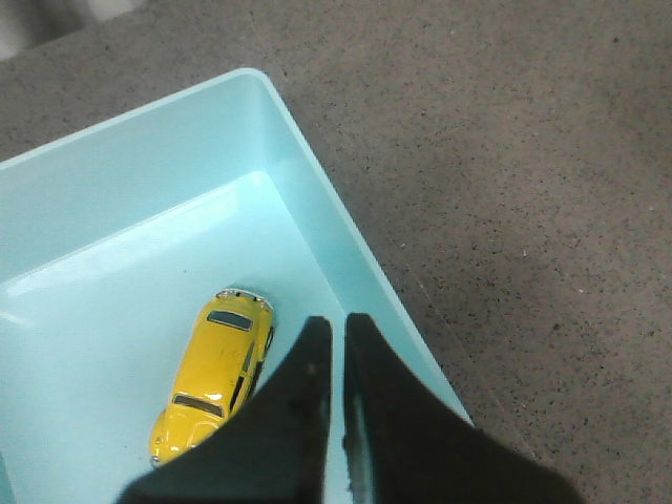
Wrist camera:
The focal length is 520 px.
Find the yellow beetle. Give the pixel, then the depth in millimetres.

column 212, row 374, 282 mm

How long would a straight line from the spot at column 651, row 440 to the box @ column 306, row 147 be?

279 mm

How far is the spot at column 201, row 365 from me, looking through this camera?

283 mm

